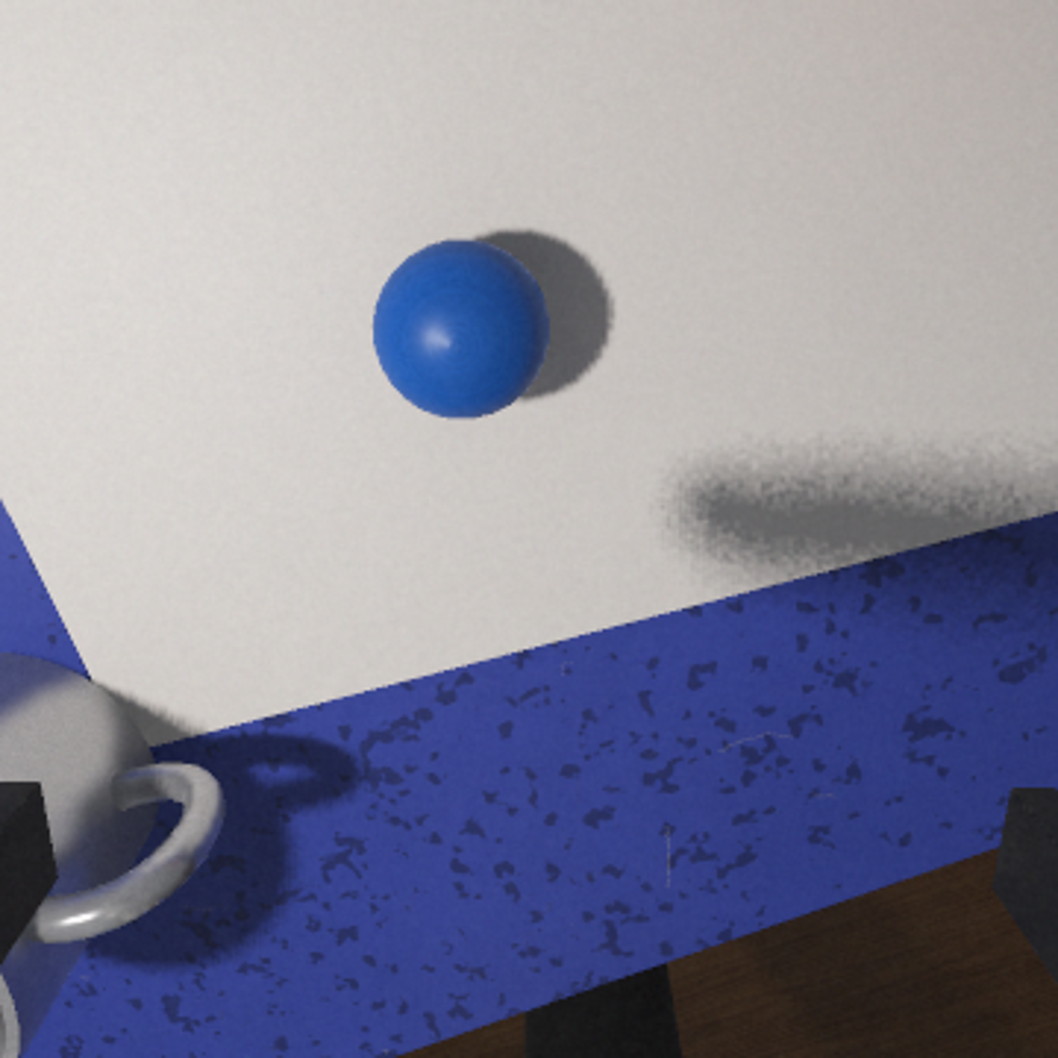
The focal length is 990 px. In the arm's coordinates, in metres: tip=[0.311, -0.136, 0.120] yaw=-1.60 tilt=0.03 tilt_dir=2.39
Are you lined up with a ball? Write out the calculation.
Ball: at (462, 330)
Spot straight below the gripper: (525, 452)
Offset right in the image ≈ -0.013 m
Offset up in the image ≈ 0.038 m
Image right, in the arm's axes = (cos(yaw), sin(yaw)) = (cos(-1.60), sin(-1.60)) = (-0.029, -1.000)
Image up, in the arm's axes = (-sin(yaw), cos(yaw)) = (1.000, -0.029)
Move = offset right × image right + offset up × image up = -0.013 × (-0.029, -1.000) + 0.038 × (1.000, -0.029) = (0.038, 0.012) m
Goal = tip + move = (0.311, -0.136) + (0.038, 0.012) = (0.349, -0.124) m
Distance to move = √(0.038² + 0.012²) = 0.040 m
Lined up (within 0.02 m)? 0.040 ≥ 0.02, so no
